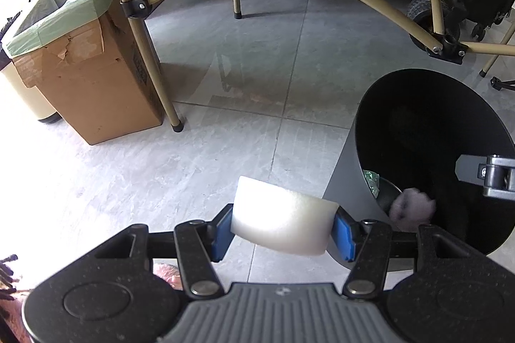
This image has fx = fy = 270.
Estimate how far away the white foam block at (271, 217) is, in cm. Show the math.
Actual span ≈ 4.9 cm
Opposite edges: (233, 206), (330, 234)
Apparent span = √((330 − 233)² + (234 − 206)²) = 101 px
Distance from the camera = focal length × actual span ÷ apparent span = 270 × 4.9 ÷ 101 = 13.1 cm
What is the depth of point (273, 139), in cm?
54.7
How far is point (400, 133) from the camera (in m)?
0.375
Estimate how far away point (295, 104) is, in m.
0.593
